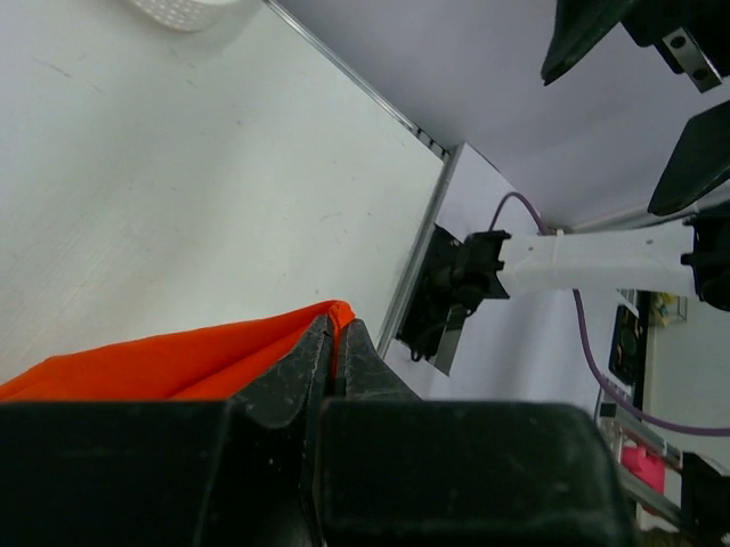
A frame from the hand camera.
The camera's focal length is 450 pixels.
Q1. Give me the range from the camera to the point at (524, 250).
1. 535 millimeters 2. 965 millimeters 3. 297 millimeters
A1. 1.

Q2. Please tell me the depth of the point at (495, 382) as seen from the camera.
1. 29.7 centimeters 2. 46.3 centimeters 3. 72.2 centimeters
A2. 3.

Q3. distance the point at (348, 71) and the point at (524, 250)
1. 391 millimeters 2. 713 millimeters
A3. 1.

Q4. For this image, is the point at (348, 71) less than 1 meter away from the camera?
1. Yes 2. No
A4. 1.

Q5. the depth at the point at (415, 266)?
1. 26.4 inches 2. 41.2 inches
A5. 1.

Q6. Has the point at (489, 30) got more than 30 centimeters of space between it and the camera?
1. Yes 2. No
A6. 1.

